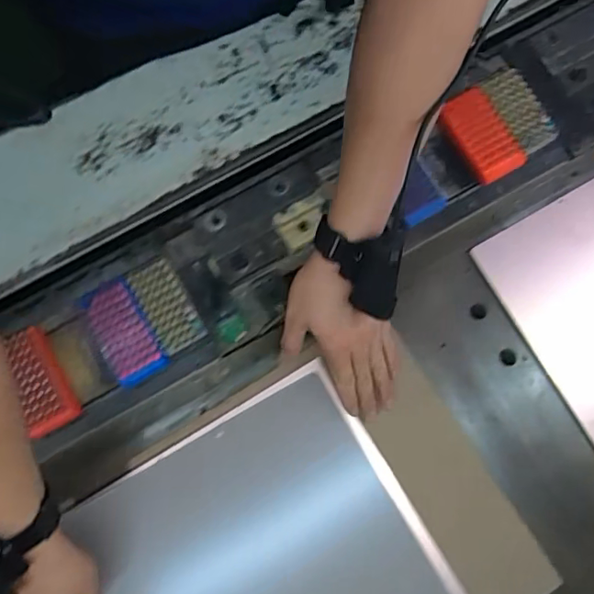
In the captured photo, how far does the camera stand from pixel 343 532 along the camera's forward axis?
0.619 meters

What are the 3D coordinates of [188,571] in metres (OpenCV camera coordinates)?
(-0.125, 0.320, 0.613)

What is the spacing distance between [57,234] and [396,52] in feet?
1.307

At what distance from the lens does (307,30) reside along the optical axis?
0.645m

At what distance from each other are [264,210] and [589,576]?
0.542 metres

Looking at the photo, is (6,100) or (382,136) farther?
(6,100)

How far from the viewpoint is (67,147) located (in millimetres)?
622

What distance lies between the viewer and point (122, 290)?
0.623 metres

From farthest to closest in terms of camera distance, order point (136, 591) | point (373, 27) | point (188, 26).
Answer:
point (188, 26) > point (136, 591) > point (373, 27)

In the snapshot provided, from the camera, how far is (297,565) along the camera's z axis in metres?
0.615

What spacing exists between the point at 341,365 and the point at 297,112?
29.4cm

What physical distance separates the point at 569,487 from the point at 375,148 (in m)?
0.418

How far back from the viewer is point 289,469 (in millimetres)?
664

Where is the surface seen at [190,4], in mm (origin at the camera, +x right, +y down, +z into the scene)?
(-122, -340, 666)

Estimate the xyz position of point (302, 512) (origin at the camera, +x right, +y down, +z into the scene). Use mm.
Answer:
(7, 265, 641)

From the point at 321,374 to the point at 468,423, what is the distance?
0.568 feet

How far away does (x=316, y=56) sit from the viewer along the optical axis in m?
0.637

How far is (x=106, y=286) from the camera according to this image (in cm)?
62.5

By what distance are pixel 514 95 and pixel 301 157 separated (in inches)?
10.64

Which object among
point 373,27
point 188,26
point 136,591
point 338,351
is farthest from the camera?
point 188,26

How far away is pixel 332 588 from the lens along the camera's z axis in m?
0.592

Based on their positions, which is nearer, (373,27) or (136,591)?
(373,27)
